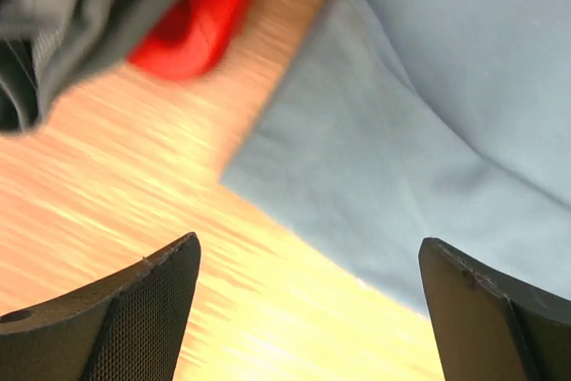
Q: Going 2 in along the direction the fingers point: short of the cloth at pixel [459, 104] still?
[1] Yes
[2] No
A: [1]
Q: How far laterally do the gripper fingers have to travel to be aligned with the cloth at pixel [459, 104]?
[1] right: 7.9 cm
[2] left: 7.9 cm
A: [1]
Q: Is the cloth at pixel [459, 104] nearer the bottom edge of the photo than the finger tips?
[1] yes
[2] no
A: [2]
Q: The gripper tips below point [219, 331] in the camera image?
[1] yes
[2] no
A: [2]
